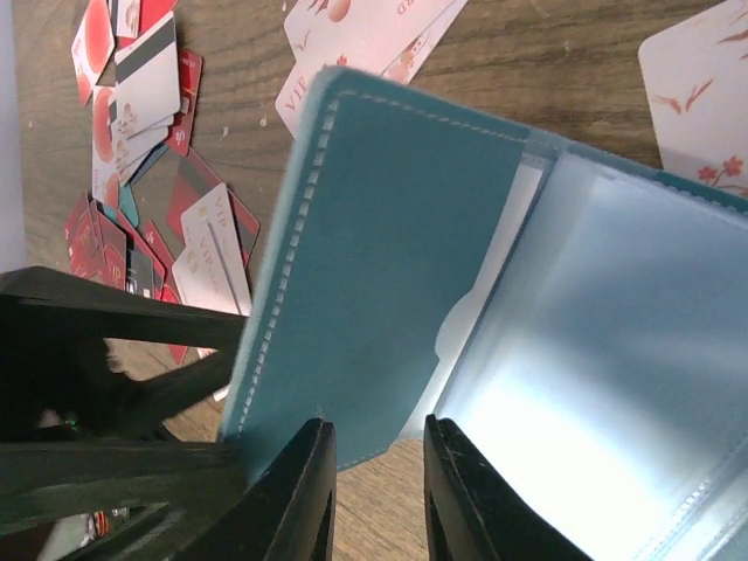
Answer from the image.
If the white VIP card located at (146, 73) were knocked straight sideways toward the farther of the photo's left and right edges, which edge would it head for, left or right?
Right

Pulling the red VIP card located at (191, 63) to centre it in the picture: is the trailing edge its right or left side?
Left

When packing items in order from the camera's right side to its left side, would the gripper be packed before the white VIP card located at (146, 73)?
Yes

